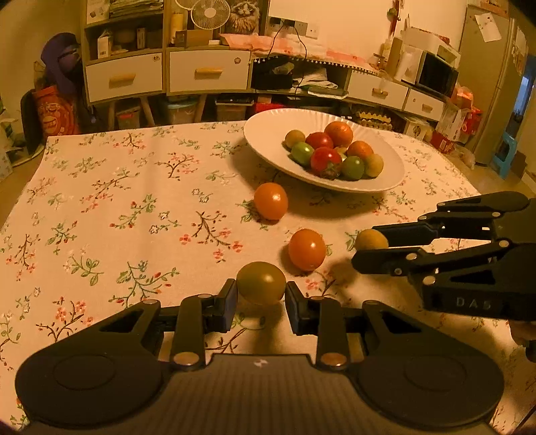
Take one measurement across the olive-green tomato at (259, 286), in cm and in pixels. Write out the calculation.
Physical span ≈ 2.7 cm
Endpoints: (254, 304), (266, 262)
Span in the image = √((266 − 254)² + (304 − 262)²) = 44 px
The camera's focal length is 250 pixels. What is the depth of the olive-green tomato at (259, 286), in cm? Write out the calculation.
Distance = focal length × physical span / span in the image = 250 × 2.7 / 44 = 15.3 cm
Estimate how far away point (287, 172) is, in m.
0.229
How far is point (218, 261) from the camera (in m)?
0.197
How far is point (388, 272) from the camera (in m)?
0.142
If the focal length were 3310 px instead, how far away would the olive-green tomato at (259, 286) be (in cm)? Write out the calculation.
Distance = focal length × physical span / span in the image = 3310 × 2.7 / 44 = 203.1 cm
